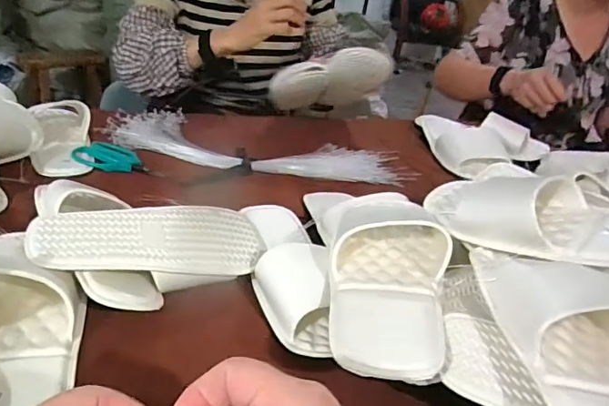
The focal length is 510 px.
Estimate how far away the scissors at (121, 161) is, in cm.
72.4
